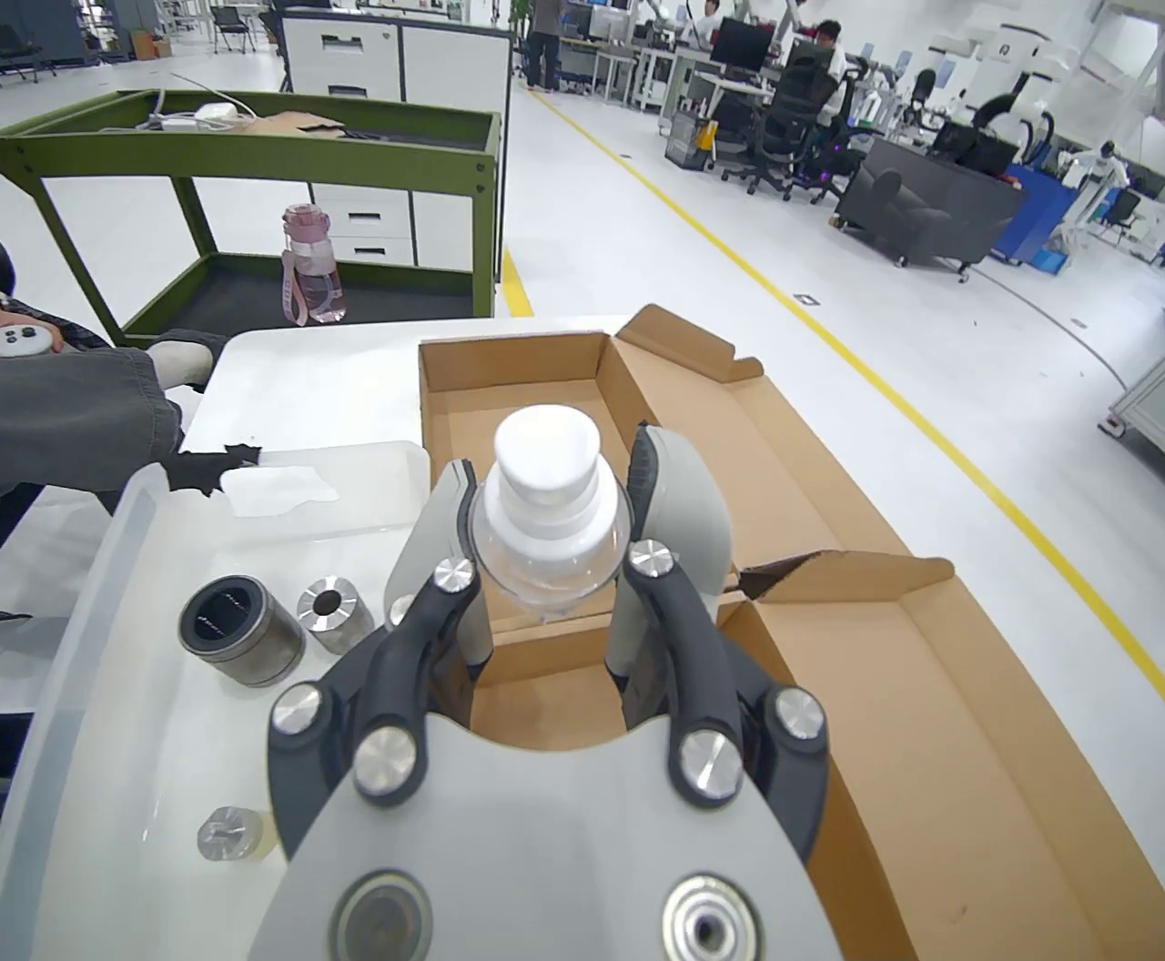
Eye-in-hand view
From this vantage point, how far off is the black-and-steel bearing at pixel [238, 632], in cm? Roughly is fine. Approx. 25 cm
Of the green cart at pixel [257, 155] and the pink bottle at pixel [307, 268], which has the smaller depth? The green cart
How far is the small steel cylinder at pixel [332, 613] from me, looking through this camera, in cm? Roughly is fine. Approx. 28 cm
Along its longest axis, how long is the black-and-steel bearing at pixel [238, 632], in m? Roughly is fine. Approx. 0.08 m
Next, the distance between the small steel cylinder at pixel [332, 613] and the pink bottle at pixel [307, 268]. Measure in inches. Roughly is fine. Approx. 32 in
